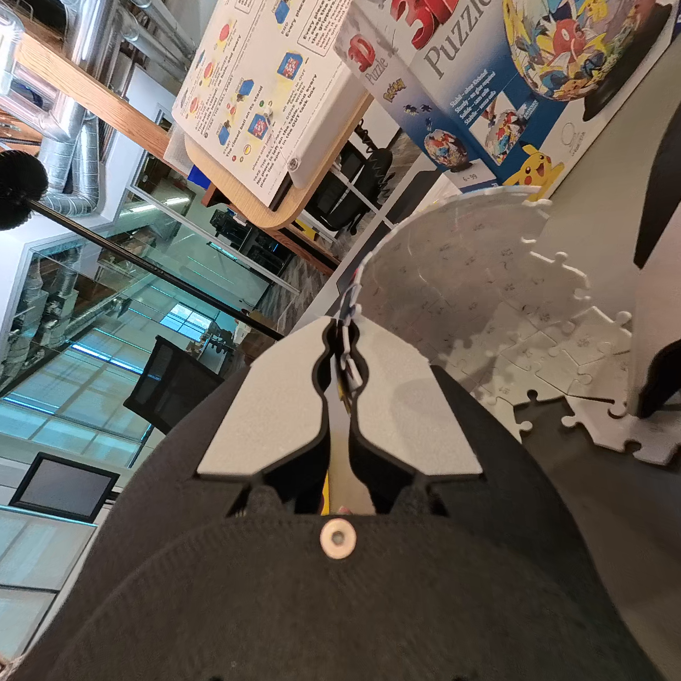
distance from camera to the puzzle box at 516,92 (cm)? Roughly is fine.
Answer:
roughly 19 cm
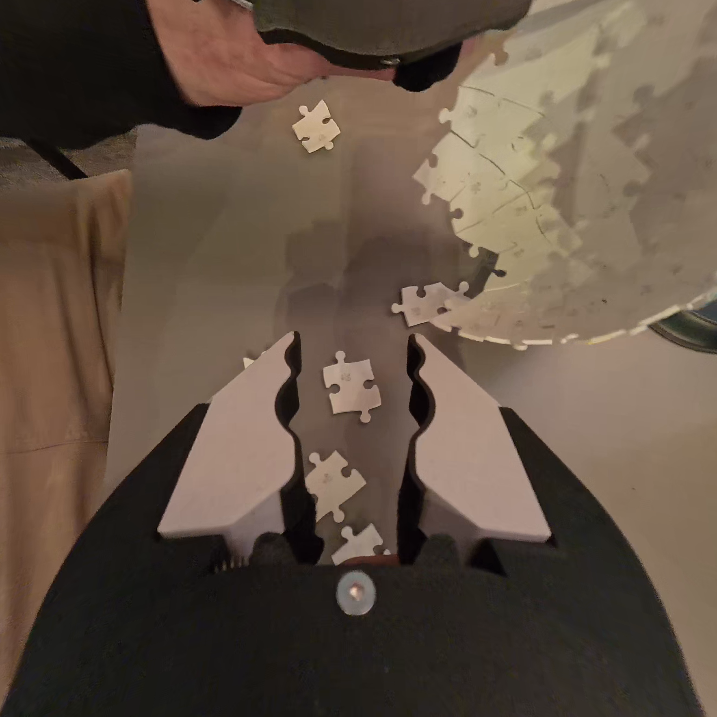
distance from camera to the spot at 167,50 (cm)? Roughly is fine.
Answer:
roughly 13 cm
